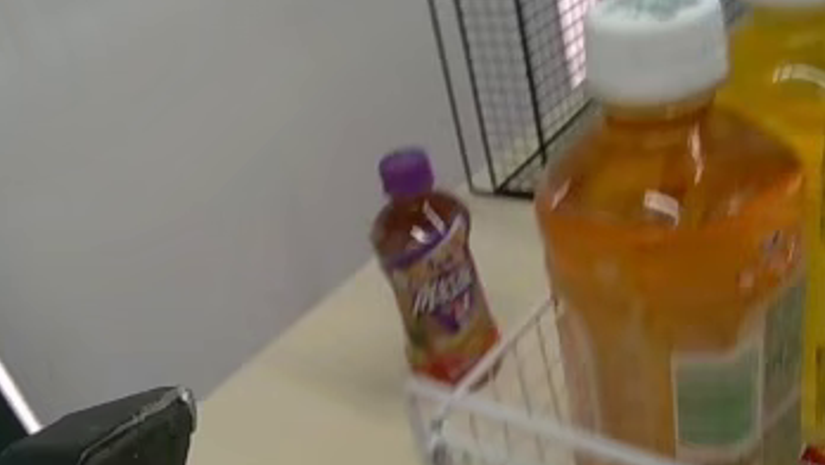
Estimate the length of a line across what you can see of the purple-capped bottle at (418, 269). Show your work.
Real span ≈ 5.0 cm
Endpoints: (387, 279), (471, 253)
Span in pixels = √((471 - 387)² + (279 - 253)²) = 88 px
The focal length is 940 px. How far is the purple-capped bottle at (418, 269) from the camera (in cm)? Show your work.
Distance = focal length × real span / span in pixels = 940 × 5.0 / 88 = 53.4 cm
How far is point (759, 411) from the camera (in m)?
0.229
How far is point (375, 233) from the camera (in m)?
0.537
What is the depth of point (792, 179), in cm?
21.0
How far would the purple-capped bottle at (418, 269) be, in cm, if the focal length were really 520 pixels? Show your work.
Distance = focal length × real span / span in pixels = 520 × 5.0 / 88 = 29.5 cm
